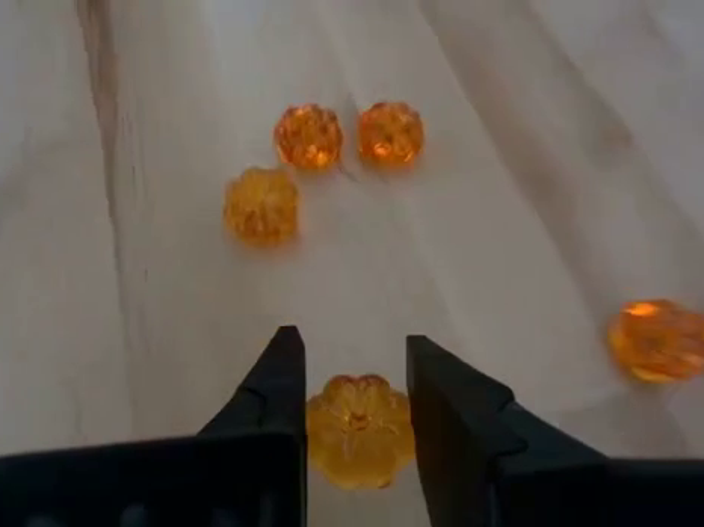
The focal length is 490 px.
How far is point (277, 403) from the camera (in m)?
0.074
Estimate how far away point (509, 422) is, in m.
0.069
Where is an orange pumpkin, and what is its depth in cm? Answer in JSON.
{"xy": [357, 431], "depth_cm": 9.8}
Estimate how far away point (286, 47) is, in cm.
19.5
